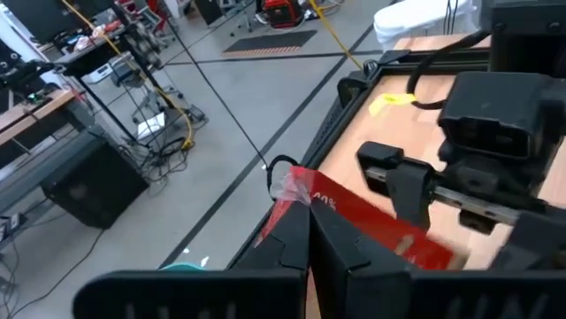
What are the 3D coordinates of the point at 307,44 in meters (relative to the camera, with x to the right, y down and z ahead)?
(0.260, -1.388, 3.379)

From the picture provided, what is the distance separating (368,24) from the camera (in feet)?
10.352

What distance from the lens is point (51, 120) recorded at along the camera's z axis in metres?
2.225

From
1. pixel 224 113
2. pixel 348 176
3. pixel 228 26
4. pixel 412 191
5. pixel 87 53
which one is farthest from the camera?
pixel 228 26

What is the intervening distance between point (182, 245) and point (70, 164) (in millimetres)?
1032

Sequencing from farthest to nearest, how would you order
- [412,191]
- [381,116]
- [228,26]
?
1. [228,26]
2. [381,116]
3. [412,191]

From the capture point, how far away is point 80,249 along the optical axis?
82.85 inches

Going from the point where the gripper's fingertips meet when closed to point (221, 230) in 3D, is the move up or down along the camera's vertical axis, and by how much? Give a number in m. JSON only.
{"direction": "down", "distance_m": 0.394}

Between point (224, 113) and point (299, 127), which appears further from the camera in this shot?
point (224, 113)

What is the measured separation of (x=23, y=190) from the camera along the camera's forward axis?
2.049 m

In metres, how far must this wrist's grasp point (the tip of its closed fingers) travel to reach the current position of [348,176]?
0.390

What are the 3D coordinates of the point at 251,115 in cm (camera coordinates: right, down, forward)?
(-31.0, -42.8, 263.9)

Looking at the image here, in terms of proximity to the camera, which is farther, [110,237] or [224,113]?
[224,113]

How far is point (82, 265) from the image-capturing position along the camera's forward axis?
1.962 meters

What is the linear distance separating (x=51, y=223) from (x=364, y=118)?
9.908ft

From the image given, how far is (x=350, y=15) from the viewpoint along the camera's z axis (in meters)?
3.577

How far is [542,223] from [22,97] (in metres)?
2.900

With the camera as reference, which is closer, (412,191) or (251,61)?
(412,191)

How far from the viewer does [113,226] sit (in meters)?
2.171

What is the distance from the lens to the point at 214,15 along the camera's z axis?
17.846 feet

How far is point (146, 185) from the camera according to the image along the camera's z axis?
239.5cm

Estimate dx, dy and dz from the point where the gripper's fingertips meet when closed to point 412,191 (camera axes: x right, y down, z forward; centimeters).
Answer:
(7.8, 0.1, 8.9)

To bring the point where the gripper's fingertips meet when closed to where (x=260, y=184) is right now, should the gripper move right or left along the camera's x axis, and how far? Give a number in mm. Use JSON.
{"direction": "left", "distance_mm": 175}

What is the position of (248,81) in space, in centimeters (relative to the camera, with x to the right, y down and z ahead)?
(-42.1, -91.7, 324.0)

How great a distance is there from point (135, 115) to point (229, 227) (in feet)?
7.164

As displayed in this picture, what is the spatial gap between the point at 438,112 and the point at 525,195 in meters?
0.393

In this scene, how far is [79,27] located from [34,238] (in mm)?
1814
